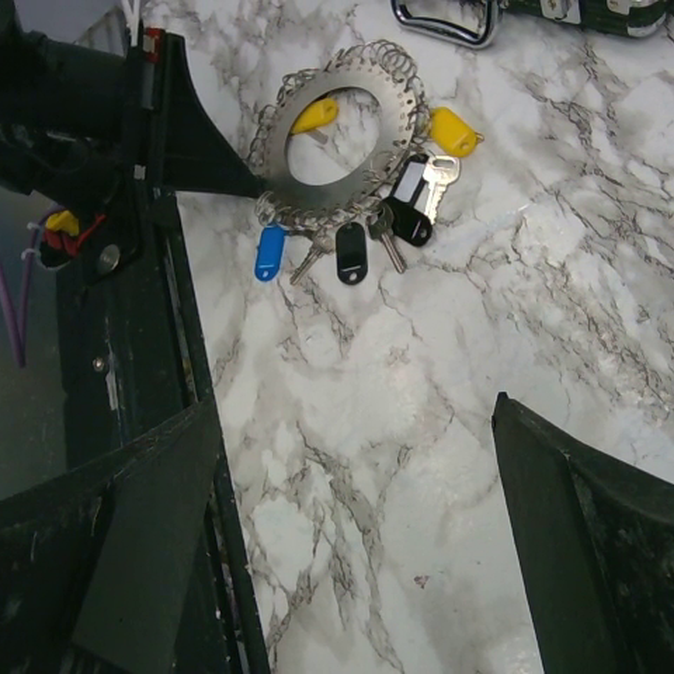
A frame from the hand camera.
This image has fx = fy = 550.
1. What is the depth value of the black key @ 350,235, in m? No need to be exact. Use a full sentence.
The estimated depth of the black key @ 350,235 from the camera is 0.39 m.
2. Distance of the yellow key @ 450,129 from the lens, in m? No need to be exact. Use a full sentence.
As far as I can tell, the yellow key @ 450,129 is 0.38 m from the camera.
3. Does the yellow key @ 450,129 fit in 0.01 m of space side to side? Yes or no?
no
